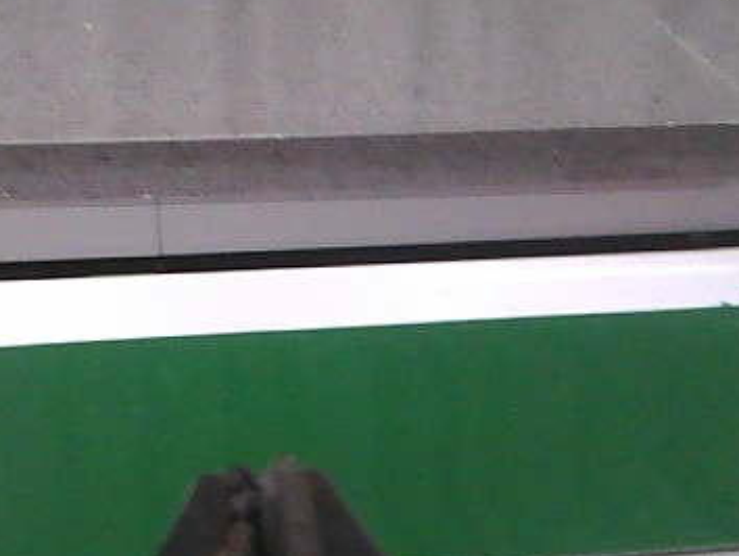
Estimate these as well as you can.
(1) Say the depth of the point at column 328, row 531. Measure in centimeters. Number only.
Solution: 10.1
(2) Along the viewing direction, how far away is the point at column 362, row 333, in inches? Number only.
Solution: 19.3
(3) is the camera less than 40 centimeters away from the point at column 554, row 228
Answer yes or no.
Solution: No.
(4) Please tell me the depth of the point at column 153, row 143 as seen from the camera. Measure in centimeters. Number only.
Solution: 59.1
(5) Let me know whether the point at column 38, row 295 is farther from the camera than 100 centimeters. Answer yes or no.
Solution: No.
